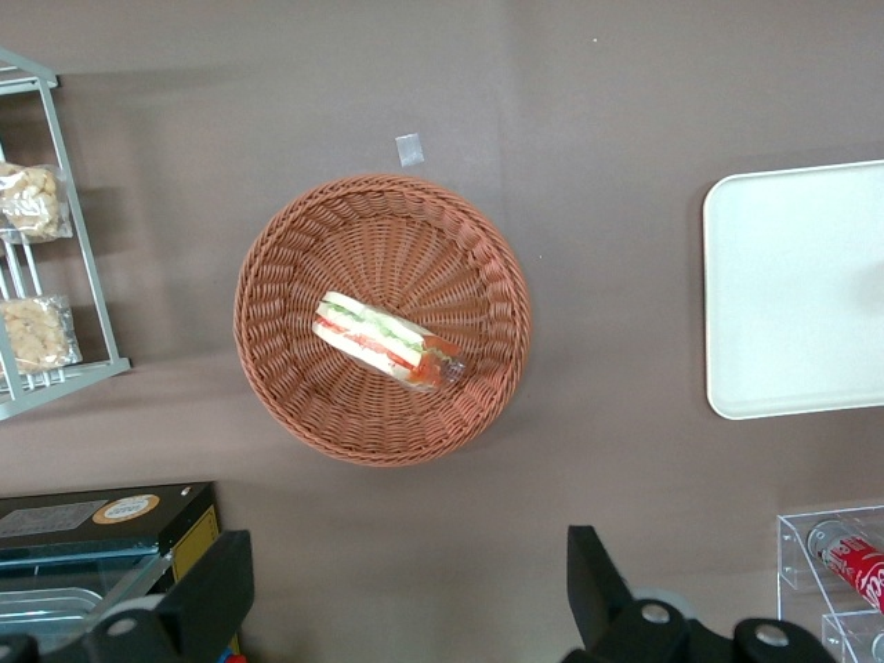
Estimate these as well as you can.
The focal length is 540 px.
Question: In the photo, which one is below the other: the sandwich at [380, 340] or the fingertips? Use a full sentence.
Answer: In the photo, the fingertips are below the sandwich at [380, 340].

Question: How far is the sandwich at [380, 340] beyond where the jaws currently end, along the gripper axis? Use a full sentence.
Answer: In the gripper's forward direction, the gap from the tips to the sandwich at [380, 340] measures 33.1 cm.

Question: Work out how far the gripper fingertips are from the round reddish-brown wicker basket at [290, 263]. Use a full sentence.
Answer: The gap between the jaw tips and the round reddish-brown wicker basket at [290, 263] is about 44.0 cm.

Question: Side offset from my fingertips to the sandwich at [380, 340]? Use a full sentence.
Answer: The TCP must translate sideways to align with the sandwich at [380, 340], by 4.6 cm left.

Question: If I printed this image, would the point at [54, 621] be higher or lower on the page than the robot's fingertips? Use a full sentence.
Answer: The point at [54, 621] is lower in the image.

